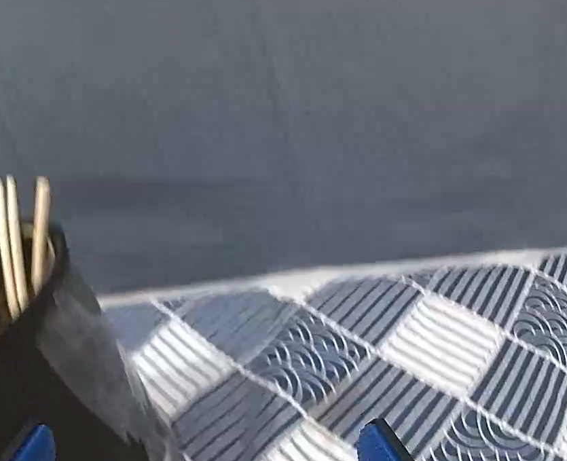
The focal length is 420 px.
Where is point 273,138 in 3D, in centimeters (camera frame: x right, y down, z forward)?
(-0.6, -6.5, 29.3)

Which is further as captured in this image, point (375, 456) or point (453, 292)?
point (453, 292)

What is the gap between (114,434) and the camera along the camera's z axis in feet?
0.533

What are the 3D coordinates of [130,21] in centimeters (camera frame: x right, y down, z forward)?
(-9.1, -14.3, 23.9)

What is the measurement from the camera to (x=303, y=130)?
11.44 inches

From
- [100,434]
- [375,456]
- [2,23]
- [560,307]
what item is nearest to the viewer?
[375,456]

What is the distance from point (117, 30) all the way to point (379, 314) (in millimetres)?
279

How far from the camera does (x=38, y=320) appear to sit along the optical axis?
5.00 inches

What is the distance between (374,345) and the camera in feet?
0.967

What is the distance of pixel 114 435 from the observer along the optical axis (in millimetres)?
163

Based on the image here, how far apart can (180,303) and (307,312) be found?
0.369 ft

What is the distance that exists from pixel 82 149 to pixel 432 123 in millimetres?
258

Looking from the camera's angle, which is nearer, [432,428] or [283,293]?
[432,428]

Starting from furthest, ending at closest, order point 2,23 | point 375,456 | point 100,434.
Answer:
point 2,23 → point 100,434 → point 375,456

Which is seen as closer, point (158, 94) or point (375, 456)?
point (375, 456)

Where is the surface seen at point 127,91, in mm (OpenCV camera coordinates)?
(-102, -101, 266)

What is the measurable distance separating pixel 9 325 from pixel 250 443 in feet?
0.573

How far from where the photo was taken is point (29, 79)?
250 mm

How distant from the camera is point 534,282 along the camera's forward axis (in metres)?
0.318

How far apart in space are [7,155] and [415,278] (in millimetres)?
352

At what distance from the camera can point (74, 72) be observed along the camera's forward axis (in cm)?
25.3

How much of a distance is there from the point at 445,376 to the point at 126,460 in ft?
0.701

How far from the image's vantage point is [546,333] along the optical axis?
278 mm
